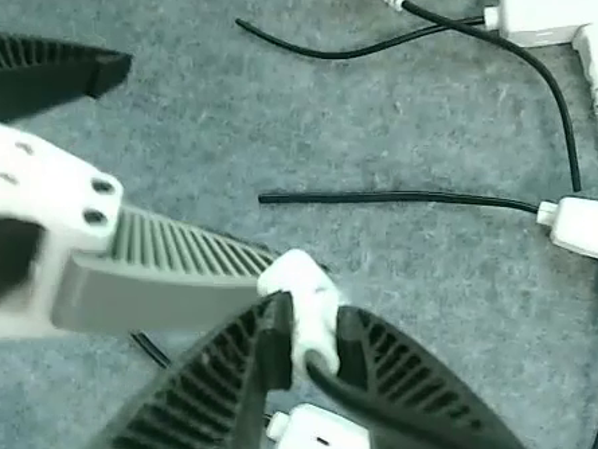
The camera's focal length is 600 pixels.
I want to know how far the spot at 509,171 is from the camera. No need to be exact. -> About 0.27 m.
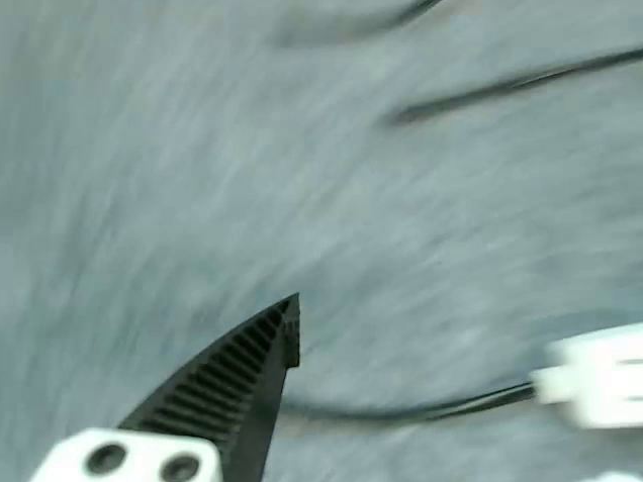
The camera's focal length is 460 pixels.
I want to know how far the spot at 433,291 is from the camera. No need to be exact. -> About 0.17 m.
